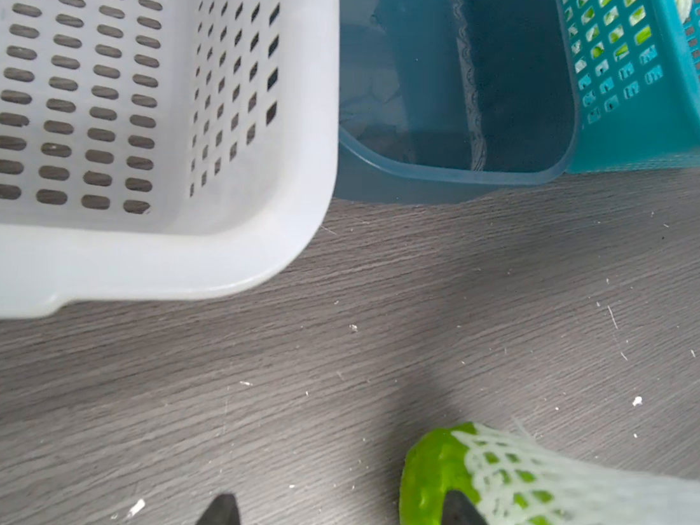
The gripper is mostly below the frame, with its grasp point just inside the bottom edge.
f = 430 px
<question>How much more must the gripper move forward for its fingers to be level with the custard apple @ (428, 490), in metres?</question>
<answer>0.059 m</answer>
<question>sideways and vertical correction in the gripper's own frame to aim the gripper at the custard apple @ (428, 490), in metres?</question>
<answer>right: 0.041 m, down: 0.068 m</answer>
